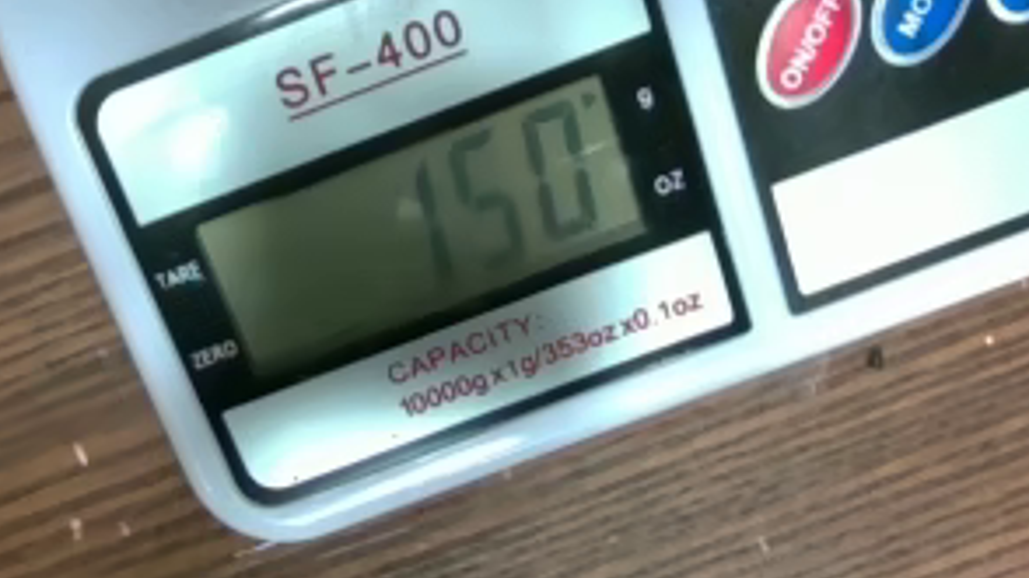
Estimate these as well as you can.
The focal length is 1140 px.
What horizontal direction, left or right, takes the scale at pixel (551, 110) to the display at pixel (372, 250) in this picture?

Left.

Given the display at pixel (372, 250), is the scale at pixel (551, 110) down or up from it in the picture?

Up.

